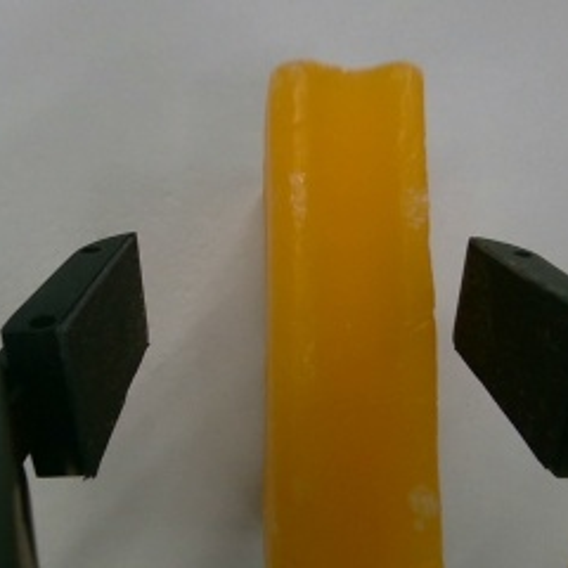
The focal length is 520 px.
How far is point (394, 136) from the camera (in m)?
0.091
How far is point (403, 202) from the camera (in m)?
0.089
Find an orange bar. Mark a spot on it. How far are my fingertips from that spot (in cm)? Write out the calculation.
Where the fingertips would meet: pixel (313, 293), depth: about 11.2 cm
Orange bar: pixel (353, 507), depth: about 8.4 cm
Ahead = object depth - fingertip depth = 8.4 - 11.2 = -2.8 cm
Right of the fingertips: about 0.4 cm
Down from the fingertips: about 3.5 cm
Total distance = sqrt(ahead^2 + right^2 + down^2) = sqrt((-2.8)^2 + 0.4^2 + 3.5^2) = 4.5 cm
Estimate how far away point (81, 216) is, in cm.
15.6
